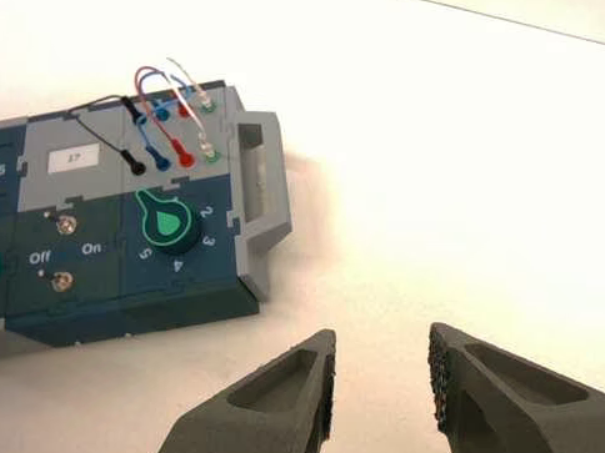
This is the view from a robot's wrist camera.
> In this image, which is closer: point (489, 423) or point (184, 378)?
point (489, 423)
> What's the straight distance from point (480, 258) over to point (480, 146) in inches?
5.0
> Estimate the distance between the camera and point (40, 276). (Unit: inches)
18.4
> Camera distance of point (111, 375) in inches?
20.1
